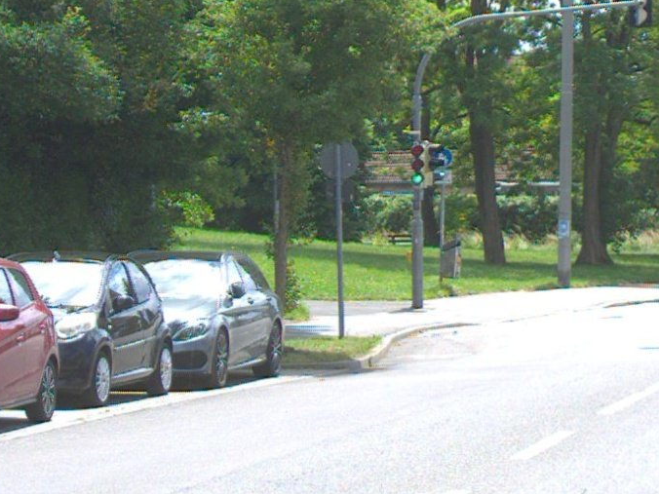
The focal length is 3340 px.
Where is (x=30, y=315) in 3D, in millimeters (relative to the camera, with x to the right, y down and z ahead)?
(-2463, 556, 27505)

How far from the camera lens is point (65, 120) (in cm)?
4326

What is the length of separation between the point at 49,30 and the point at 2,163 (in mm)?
1973

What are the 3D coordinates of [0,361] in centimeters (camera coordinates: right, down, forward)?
(-265, 92, 2687)

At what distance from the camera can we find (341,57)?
137ft

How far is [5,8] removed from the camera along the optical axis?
135 feet

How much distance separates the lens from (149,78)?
139 ft

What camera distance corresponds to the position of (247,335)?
116ft

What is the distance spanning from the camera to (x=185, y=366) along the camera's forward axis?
33.8m

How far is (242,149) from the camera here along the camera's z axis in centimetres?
4639

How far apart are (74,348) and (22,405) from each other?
1.64 metres

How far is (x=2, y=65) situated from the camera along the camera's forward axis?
39489 mm

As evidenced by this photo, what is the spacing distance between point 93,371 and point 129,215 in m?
14.8

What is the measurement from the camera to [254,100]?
46337 mm

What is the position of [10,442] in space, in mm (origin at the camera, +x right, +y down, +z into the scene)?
(-2548, 1554, 26559)
